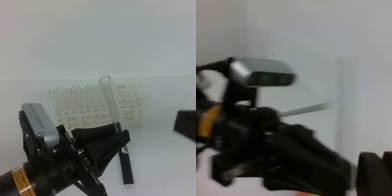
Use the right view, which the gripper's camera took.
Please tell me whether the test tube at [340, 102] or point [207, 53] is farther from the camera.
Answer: Point [207, 53].
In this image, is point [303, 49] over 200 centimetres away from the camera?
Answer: No.
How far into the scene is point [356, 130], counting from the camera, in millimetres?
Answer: Approx. 741 millimetres.
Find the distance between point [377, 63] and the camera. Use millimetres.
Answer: Approx. 686 millimetres.
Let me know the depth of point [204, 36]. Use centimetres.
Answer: Approx. 122.2 centimetres.
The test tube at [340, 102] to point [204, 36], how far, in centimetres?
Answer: Approx. 77.7 centimetres.
